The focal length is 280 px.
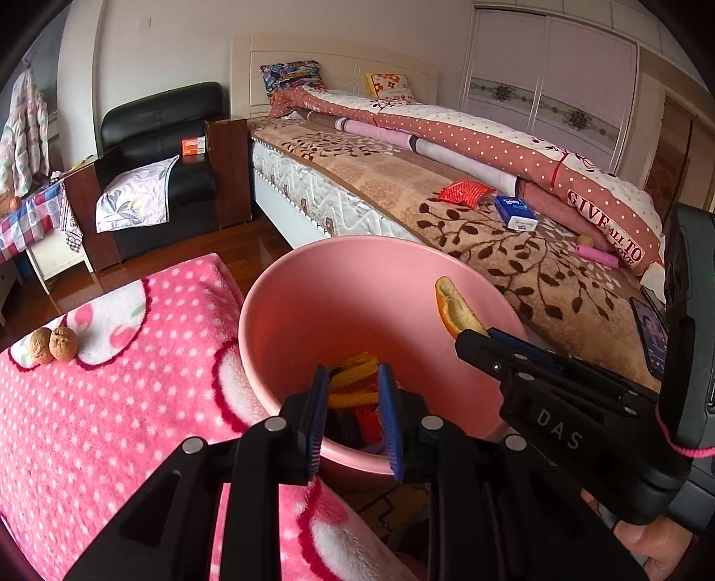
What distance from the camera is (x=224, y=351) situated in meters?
0.186

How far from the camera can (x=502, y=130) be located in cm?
44.2

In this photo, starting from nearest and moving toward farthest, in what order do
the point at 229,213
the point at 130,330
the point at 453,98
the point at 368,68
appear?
the point at 130,330 → the point at 229,213 → the point at 368,68 → the point at 453,98

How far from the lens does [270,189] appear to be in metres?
1.023

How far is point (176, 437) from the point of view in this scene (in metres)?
0.139

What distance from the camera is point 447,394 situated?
0.288 metres

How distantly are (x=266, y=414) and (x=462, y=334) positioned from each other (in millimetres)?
129

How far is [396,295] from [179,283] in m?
0.233

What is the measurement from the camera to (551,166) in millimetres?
363

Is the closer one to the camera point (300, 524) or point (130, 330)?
point (300, 524)

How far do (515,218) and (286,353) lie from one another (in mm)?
378

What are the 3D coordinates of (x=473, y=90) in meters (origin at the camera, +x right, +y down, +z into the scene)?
(1.232, -2.234, 2.039)

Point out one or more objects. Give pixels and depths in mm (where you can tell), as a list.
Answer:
- bed (514, 267): 323 mm
- blue tissue pack (514, 212): 367 mm
- pink bin (340, 250): 265 mm
- pink cylinder (597, 254)
- phone (653, 334)
- black armchair (166, 133): 1039 mm

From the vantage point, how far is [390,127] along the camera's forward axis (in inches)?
28.12

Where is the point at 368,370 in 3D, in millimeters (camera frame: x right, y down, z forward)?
(18, 92, 369)

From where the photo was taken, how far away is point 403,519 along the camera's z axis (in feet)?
0.875

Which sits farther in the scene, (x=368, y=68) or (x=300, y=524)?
(x=368, y=68)

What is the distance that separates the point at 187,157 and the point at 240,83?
0.616 metres
